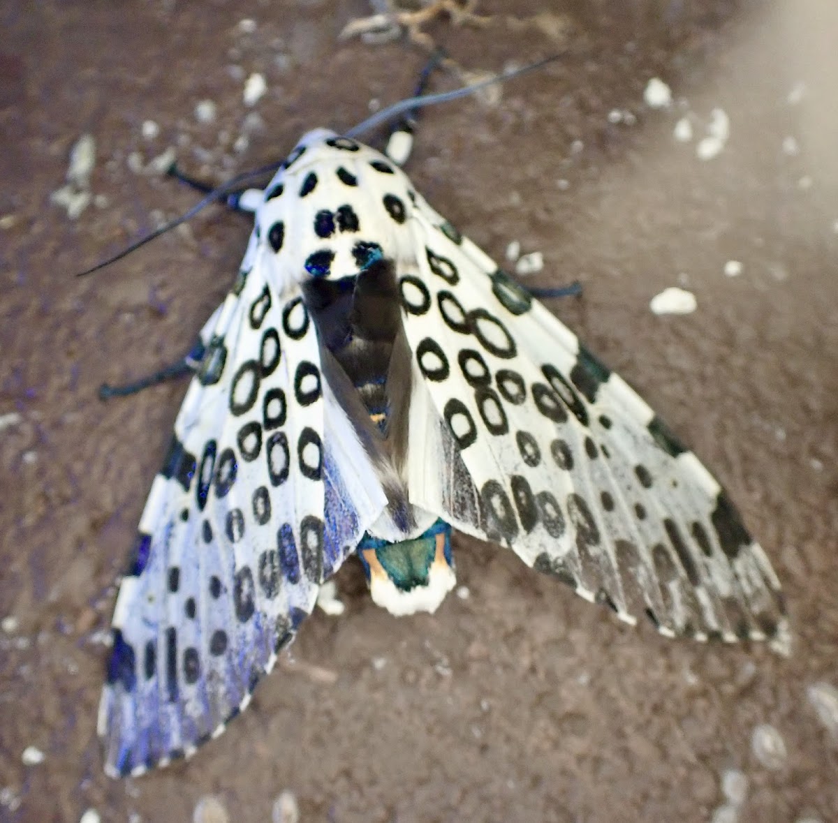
**Question:** please estimate depth for the giant leopard moth at (x=394, y=456)
Round it. Use a full sentence.
**Answer:** The image puts the giant leopard moth at (x=394, y=456) at a depth of 3 inches.

**Question:** please estimate depth for point (x=274, y=578)
Round it. Use a full sentence.
**Answer:** The image puts point (x=274, y=578) at a depth of 3 inches.

**Question:** please estimate depth for point (x=679, y=368)
Round it. Use a full sentence.
**Answer:** The image puts point (x=679, y=368) at a depth of 3 inches.

